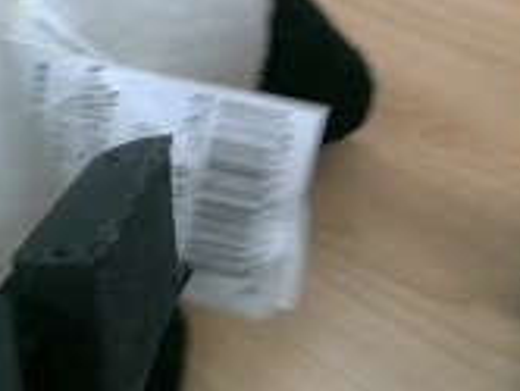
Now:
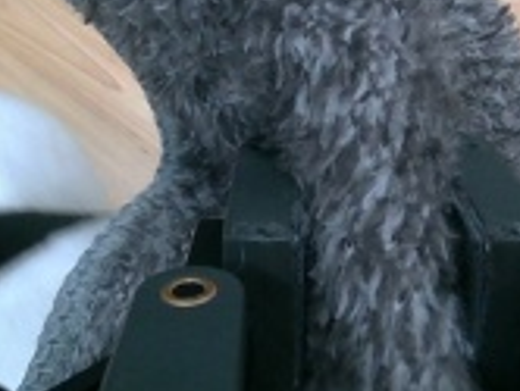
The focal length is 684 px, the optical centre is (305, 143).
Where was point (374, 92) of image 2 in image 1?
out of view
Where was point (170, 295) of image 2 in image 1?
on the gripper
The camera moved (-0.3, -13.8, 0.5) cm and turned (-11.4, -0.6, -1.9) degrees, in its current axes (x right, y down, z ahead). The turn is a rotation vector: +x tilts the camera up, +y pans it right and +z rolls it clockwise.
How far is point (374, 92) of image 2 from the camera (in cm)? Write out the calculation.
Same point in image 1: out of view, so can't triangulate
Estimated depth: about 8.2 cm
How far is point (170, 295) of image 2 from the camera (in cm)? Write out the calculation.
Same point in image 1: it moves with the camera, so can't triangulate
Estimated depth: about 6.9 cm
